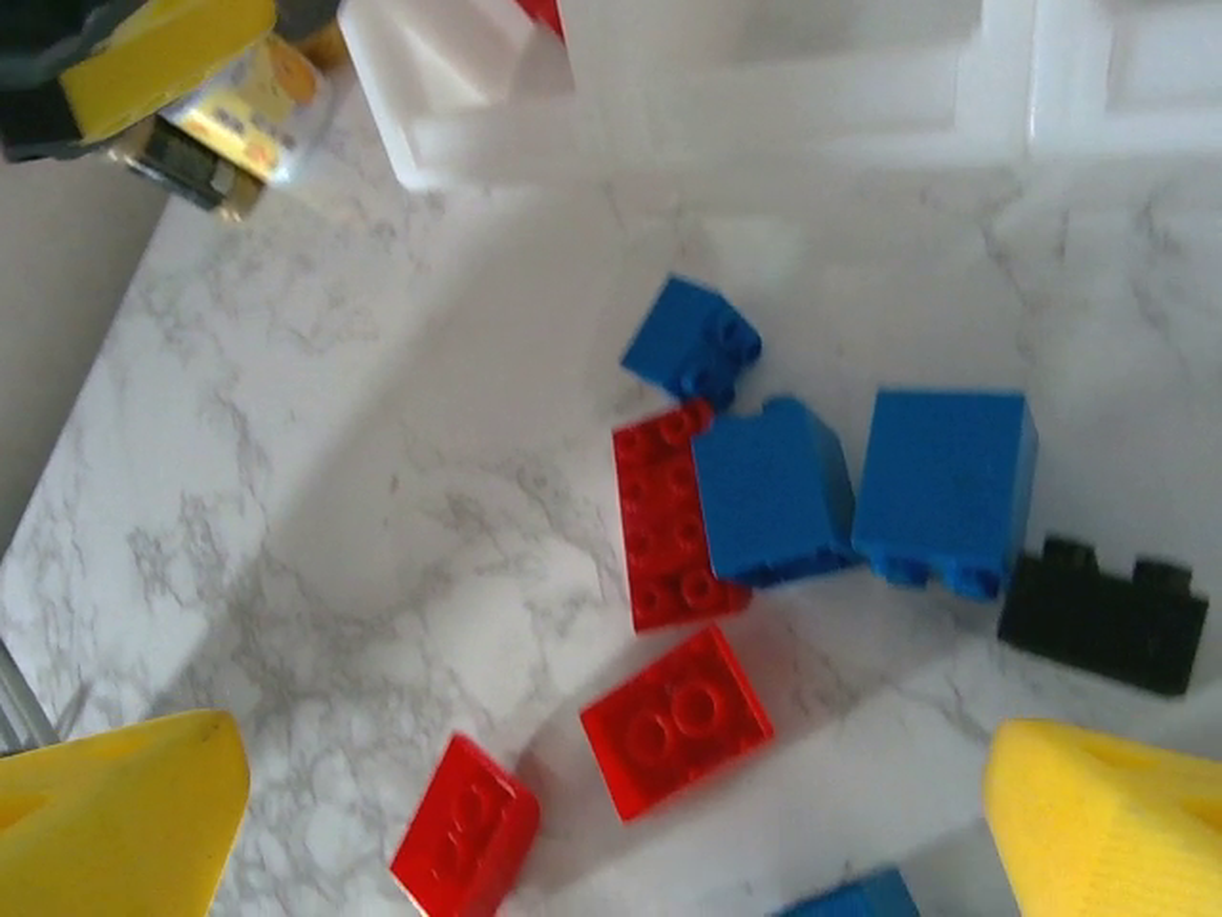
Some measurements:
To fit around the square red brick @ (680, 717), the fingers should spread 1.3 inches.
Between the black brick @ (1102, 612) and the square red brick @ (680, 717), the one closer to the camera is the black brick.
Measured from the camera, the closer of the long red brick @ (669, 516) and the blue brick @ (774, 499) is the blue brick.
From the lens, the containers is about 8.1 inches away.
